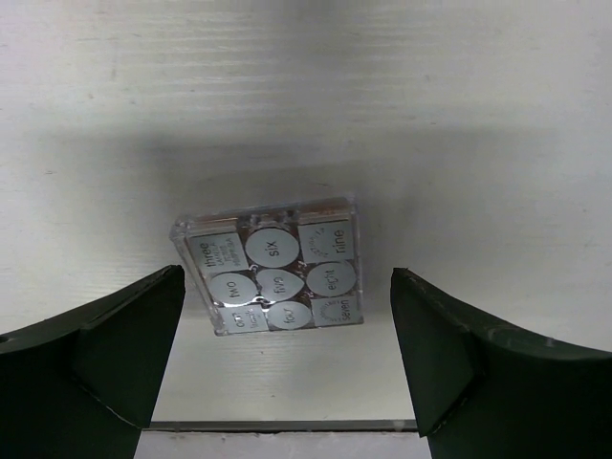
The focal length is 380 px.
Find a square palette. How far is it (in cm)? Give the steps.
Position in the image: (273, 273)
Endpoints: (192, 278), (358, 259)
Size in the image = sqrt((358 - 192)^2 + (278 - 259)^2) = 167 px
Physical size: about 6.7 cm
Depth = focal length * physical size / size in the image = 380 * 6.7 / 167 = 15.2 cm
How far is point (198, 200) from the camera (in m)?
0.14
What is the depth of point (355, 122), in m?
0.12
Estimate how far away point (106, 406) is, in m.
0.09
